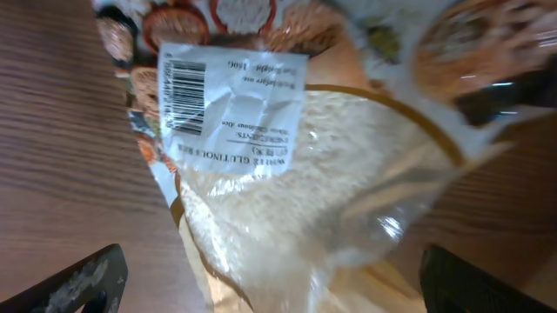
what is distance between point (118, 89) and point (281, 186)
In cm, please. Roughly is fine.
7 centimeters
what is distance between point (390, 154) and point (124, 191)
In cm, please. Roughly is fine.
12 centimeters
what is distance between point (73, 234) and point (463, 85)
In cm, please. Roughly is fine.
18 centimeters
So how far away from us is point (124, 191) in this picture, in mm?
132 millimeters
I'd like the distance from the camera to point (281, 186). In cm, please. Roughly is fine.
10 centimeters
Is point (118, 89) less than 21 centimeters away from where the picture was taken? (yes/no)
yes
